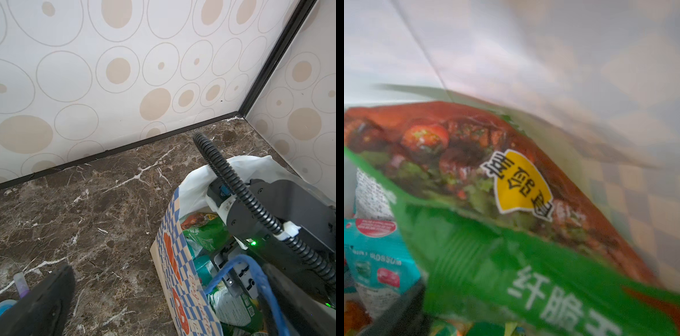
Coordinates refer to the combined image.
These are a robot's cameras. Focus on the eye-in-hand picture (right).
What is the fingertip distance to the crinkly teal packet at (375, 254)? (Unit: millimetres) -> The crinkly teal packet at (375, 254) is 97 millimetres away.
